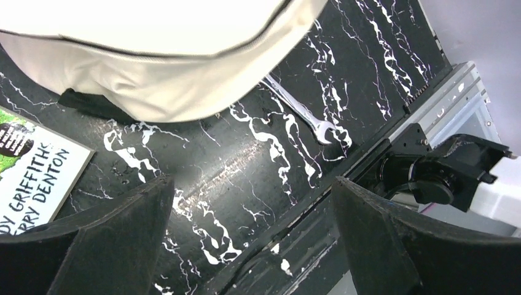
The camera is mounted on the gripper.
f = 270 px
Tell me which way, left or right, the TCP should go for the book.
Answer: Left.
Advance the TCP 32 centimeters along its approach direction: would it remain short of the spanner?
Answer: Nope.
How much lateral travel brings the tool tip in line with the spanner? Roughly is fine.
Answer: Right by 9 centimeters.
